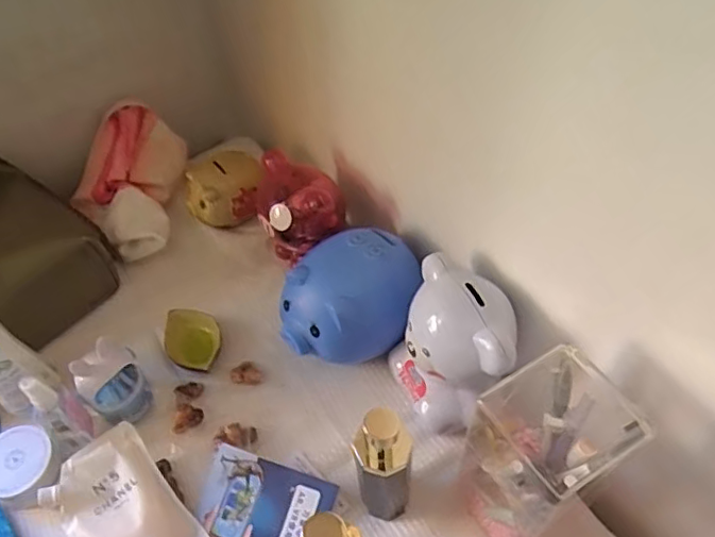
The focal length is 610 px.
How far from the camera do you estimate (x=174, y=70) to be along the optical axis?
3.166 feet

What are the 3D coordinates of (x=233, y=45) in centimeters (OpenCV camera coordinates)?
(-21.0, -37.3, 102.2)

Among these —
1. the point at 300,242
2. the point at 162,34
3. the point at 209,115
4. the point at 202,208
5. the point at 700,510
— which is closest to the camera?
the point at 700,510

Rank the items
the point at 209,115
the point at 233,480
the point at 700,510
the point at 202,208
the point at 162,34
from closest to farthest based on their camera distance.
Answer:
the point at 700,510
the point at 233,480
the point at 202,208
the point at 162,34
the point at 209,115

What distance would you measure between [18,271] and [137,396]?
0.198 metres

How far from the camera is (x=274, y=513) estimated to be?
0.584 metres

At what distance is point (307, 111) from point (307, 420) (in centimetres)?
78.9

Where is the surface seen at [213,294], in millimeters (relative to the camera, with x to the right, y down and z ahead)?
(-189, 33, 777)

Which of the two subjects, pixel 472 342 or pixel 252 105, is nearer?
pixel 472 342

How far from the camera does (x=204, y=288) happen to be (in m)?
0.785

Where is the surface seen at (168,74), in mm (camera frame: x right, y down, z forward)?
(-303, -308, 963)

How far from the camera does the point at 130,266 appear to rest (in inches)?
31.17

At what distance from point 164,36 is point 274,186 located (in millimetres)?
328

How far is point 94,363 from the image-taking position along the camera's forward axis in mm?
599

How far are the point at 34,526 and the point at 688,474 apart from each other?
2.016 ft

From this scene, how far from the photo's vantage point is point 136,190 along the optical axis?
814mm

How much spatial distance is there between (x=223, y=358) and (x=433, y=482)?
27.8 cm

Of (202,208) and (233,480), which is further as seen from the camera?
(202,208)

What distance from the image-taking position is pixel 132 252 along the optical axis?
0.785 m

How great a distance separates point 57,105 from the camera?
877 millimetres

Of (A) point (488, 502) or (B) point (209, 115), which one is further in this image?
(B) point (209, 115)

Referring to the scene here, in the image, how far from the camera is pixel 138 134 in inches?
32.52

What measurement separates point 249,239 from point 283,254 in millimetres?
55
